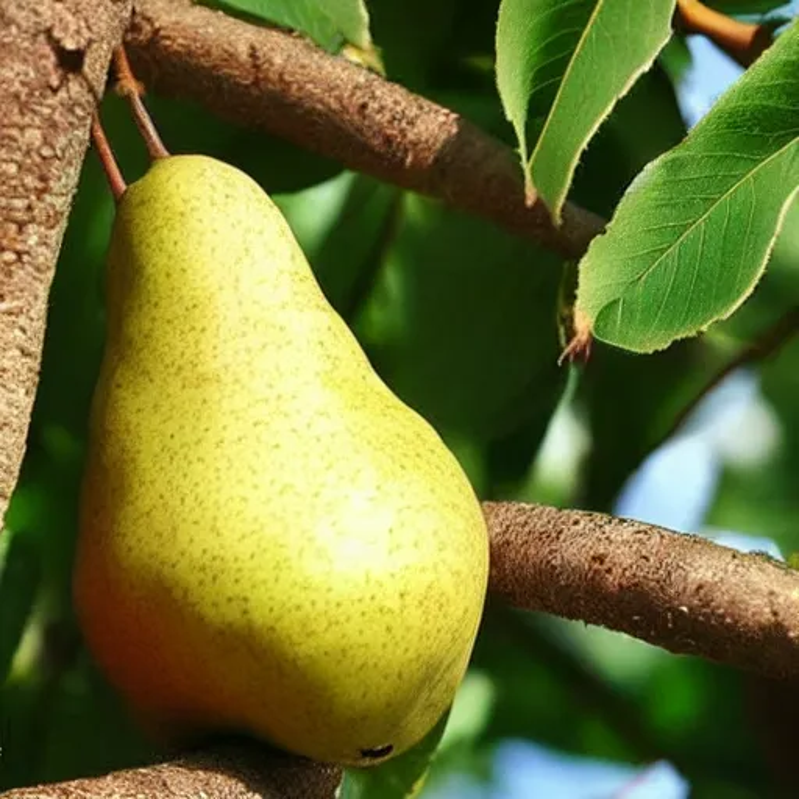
Operator: How much is the width of the pear at (x=262, y=493)? A rough figure will do.
Robot: That'd be about 6 cm.
Operator: How long would the pear at (x=262, y=493) be if I held it up to a ruler? A rough figure will do.
Robot: About 10 cm.
Operator: How long is the pear stem at (x=138, y=105) at its longest point? A rough figure will do.
Robot: Around 2 cm, longest side.
Operator: For this image, determine the depth of the pear at (x=262, y=493). A rough figure will do.
Robot: Maybe 35 cm.
